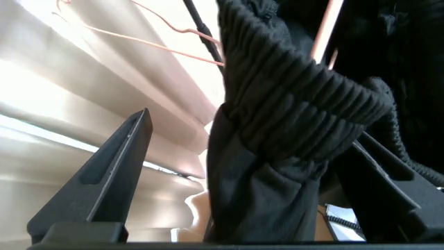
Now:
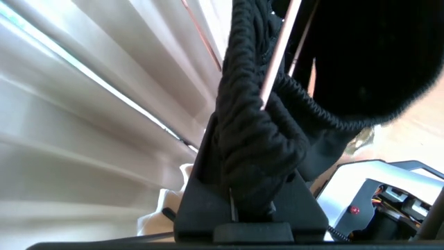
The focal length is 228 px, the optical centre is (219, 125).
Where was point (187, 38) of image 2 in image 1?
[160, 74]
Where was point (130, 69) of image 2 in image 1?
[110, 122]
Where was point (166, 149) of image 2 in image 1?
[163, 188]
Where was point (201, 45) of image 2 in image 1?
[175, 77]
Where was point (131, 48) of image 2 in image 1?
[106, 101]
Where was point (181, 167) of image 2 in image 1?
[186, 200]
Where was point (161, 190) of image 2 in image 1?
[172, 230]
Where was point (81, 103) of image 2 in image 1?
[67, 172]
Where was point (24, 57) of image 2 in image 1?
out of view
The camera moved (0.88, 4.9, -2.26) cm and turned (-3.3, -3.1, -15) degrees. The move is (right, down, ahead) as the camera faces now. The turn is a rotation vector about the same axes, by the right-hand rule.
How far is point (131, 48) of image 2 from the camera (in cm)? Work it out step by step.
In image 1: (106, 101)
Lens distortion: small
Corrected for the turn = (106, 101) rotated by (3.3, 3.1, 15) degrees = (131, 62)
Shift in y = 62 - 48 = 14 px
Pixels from centre = 62 - 125 = -63 px
Depth = (focal length * move down - pixels from centre * move ahead) / shift = (228 * 4.9 - (-63) * (-2.26)) / 14 = (1117.2 - 142.38) / 14 = 974.82 / 14 = 69.6 cm
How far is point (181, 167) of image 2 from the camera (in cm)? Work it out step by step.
In image 1: (186, 200)
Lens distortion: small
Corrected for the turn = (186, 200) rotated by (3.3, 3.1, 15) degrees = (183, 176)
Shift in y = 176 - 167 = 9 px, too small to triangulate
Estimated depth: about 131.4 cm
